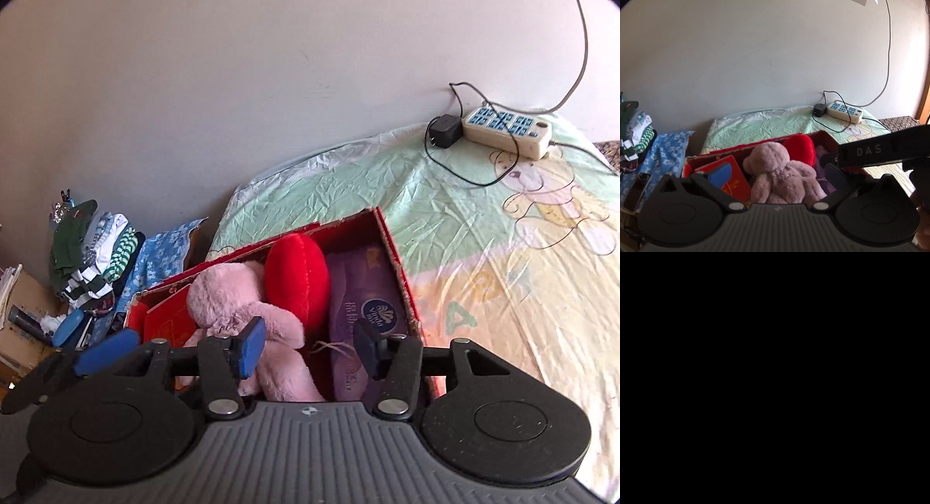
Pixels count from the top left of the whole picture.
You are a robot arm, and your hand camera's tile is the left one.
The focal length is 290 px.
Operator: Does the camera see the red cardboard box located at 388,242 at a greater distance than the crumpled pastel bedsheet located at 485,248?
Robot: no
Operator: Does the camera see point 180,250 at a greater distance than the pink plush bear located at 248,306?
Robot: yes
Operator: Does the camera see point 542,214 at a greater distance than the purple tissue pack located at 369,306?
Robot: yes
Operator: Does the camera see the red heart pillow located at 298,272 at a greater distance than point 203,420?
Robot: yes
